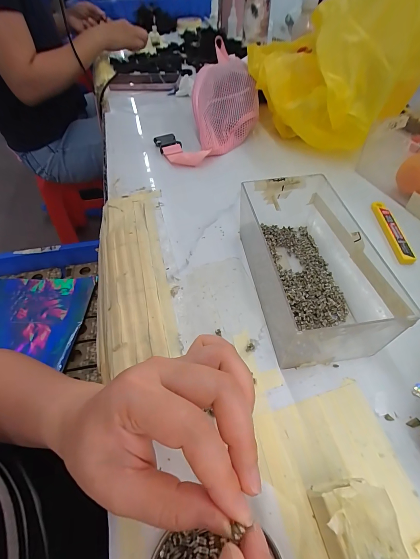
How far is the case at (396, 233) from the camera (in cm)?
33.5
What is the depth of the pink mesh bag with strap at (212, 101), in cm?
50.0
